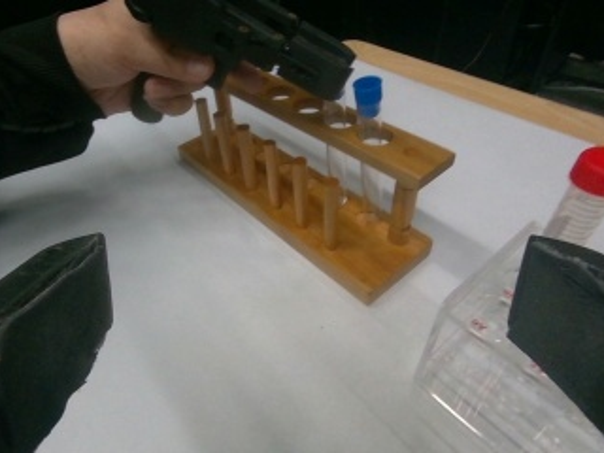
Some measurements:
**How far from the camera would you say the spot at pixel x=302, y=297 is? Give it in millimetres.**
around 276mm

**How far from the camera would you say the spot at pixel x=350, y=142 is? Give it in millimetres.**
around 256mm

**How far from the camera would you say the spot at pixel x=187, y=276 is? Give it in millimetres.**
around 290mm

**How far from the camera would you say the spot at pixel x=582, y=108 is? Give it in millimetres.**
around 1659mm

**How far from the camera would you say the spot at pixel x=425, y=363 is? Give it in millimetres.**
around 218mm

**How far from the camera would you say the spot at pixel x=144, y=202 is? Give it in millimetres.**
around 352mm

